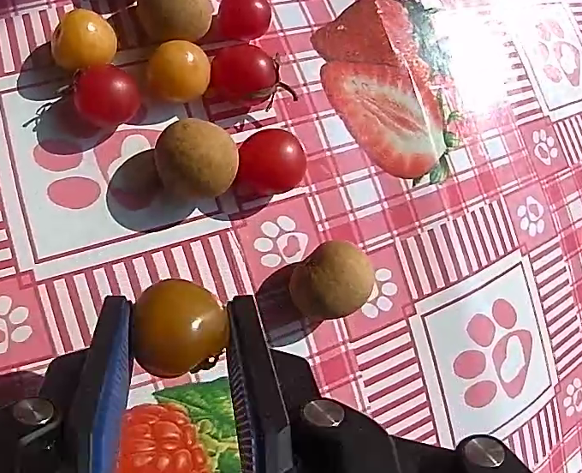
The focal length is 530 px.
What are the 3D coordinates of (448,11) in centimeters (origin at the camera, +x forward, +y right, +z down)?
(24.4, 8.5, -11.0)

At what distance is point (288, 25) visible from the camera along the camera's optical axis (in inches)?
8.15

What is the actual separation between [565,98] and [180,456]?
0.874 feet

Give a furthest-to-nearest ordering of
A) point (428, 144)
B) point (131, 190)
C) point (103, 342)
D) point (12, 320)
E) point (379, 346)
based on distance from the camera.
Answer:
point (428, 144) > point (379, 346) > point (131, 190) > point (12, 320) > point (103, 342)

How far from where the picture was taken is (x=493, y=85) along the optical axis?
0.809 feet

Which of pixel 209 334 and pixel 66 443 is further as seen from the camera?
pixel 209 334

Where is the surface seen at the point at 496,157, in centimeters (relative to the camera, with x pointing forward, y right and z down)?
(23.8, 10.0, -3.5)

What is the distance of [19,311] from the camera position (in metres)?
0.153

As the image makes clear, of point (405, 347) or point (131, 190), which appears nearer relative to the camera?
point (131, 190)

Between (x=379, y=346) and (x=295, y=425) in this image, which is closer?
(x=295, y=425)

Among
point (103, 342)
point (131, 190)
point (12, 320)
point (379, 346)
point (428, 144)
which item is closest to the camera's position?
point (103, 342)

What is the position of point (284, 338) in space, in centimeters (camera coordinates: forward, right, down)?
(18.5, -0.2, 3.6)

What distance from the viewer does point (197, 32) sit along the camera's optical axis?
17.4 centimetres

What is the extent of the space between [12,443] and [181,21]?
146 millimetres

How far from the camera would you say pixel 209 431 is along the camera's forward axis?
17.0 centimetres

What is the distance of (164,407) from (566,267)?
203 mm

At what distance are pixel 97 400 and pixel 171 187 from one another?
9.4cm

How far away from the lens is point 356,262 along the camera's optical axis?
17.5cm

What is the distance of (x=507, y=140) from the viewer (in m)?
0.243

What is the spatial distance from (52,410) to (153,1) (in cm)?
14.1

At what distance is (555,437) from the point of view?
22.8cm

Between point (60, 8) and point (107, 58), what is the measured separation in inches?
1.42

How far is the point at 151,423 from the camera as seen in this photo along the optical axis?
0.536ft
